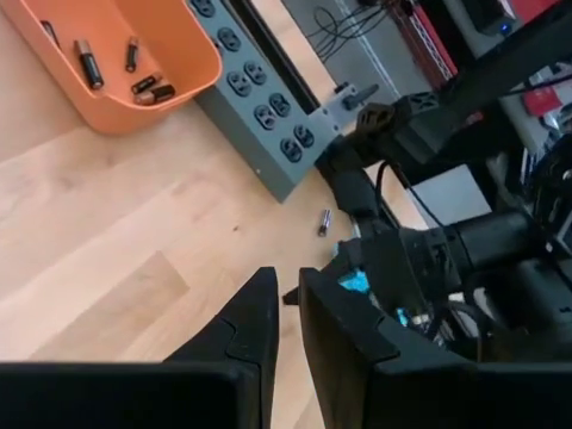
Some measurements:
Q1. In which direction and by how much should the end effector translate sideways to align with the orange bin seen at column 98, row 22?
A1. Roughly 17.6 centimeters to the left.

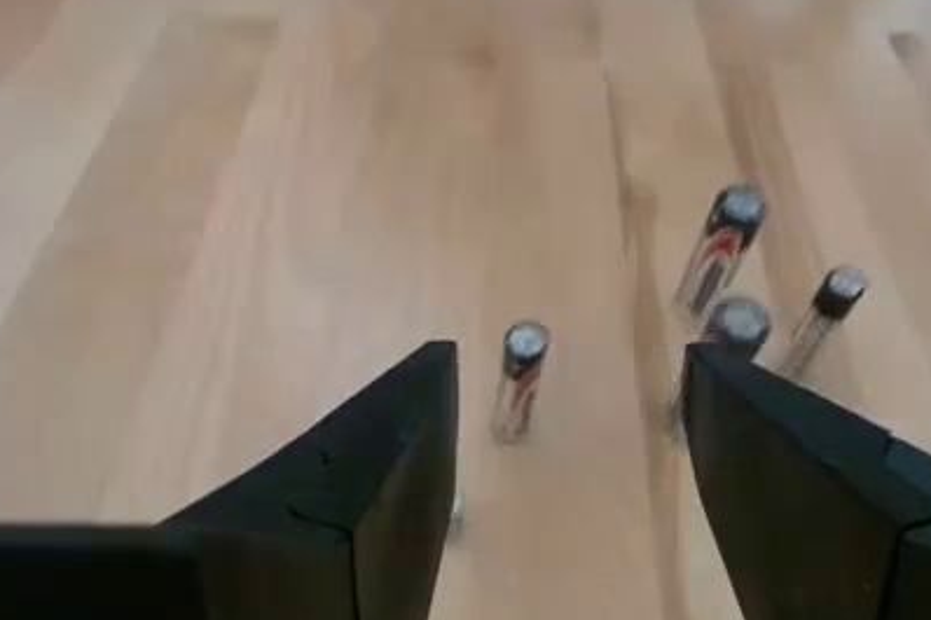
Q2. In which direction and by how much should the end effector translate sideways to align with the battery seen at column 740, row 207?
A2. Roughly 5.2 centimeters to the right.

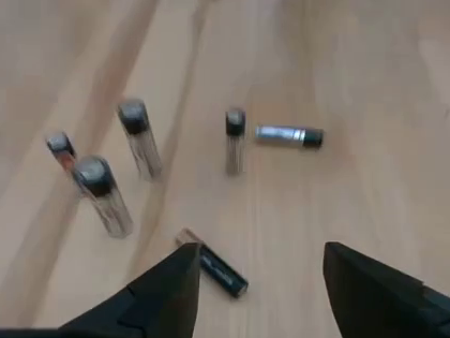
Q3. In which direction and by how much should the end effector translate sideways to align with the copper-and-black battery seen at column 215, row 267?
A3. Roughly 1.8 centimeters to the left.

